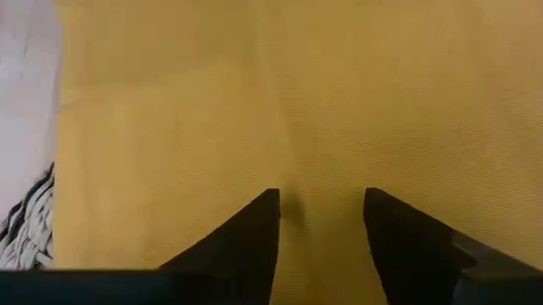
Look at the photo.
Using depth, how far is the point at (x=101, y=0) from the point at (x=49, y=238)? -> 11.5 cm
The point at (x=345, y=143) — depth? -> 11.3 cm
Give the 3D distance separating the point at (x=399, y=41) and the point at (x=202, y=252). -> 9.3 cm
The point at (x=345, y=143) to the point at (x=332, y=4), how far? -> 5.3 cm
How much distance separates the camera from the point at (x=202, y=252)? -> 6.4 cm
